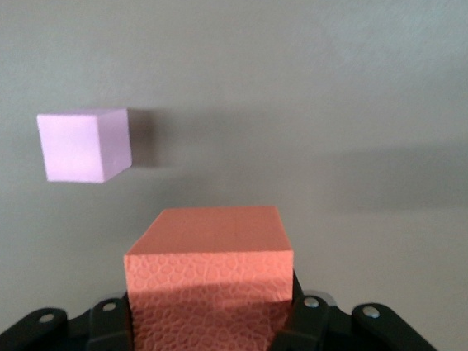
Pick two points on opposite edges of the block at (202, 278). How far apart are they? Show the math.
Physical span ≈ 6.1 cm
Edge pixels: (126, 278), (291, 278)
Span in the image = 291 - 126 = 165 px
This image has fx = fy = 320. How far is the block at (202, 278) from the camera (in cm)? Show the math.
Depth = focal length * physical span / span in the image = 320 * 6.1 / 165 = 11.8 cm
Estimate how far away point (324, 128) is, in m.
0.316
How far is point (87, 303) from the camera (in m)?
0.409
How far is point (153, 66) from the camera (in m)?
0.325
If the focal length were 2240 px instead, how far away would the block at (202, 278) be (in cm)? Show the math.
Depth = focal length * physical span / span in the image = 2240 * 6.1 / 165 = 82.8 cm
